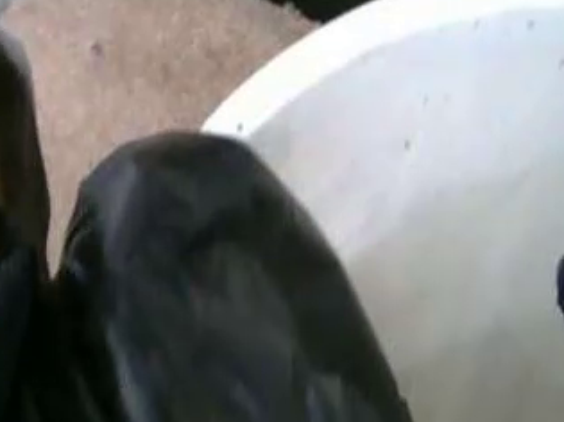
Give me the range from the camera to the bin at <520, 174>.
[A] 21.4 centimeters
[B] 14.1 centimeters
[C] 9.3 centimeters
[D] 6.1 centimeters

A

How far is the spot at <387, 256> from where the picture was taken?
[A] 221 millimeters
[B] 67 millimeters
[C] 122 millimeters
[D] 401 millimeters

A

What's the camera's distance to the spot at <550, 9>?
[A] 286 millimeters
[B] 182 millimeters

B

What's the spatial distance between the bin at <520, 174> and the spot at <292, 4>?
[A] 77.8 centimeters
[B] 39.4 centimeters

B

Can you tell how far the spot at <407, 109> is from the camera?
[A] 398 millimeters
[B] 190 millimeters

B

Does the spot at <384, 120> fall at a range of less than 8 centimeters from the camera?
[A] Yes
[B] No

B

